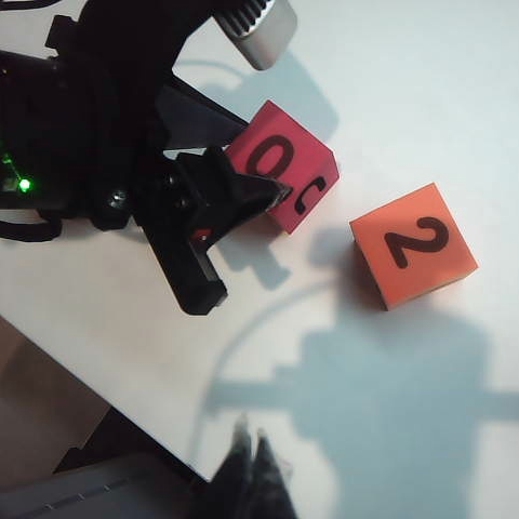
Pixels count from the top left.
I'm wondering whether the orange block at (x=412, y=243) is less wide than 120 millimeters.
yes
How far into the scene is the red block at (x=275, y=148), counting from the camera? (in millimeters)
~285 millimeters
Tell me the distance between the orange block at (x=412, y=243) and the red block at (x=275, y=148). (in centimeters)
~9.6 centimeters
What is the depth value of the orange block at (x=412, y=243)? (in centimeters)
~26.2 centimeters
